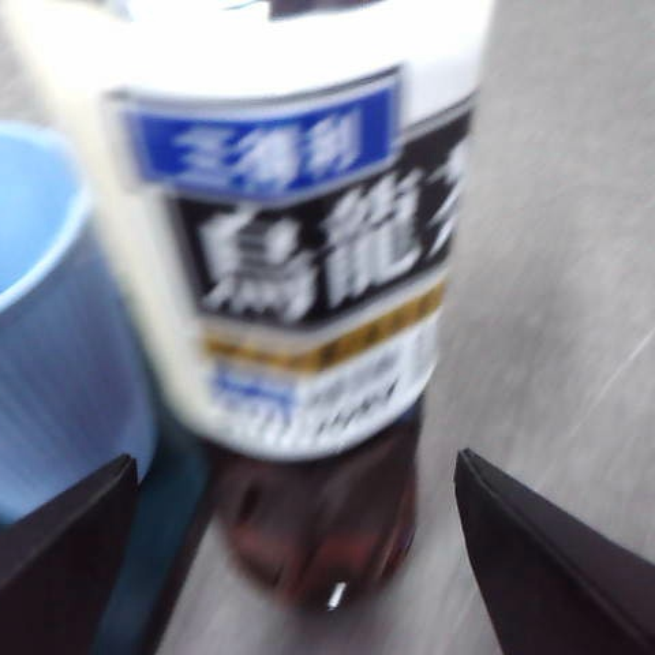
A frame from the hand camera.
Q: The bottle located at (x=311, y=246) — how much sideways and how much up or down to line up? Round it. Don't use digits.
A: right: zero centimetres, up: five centimetres
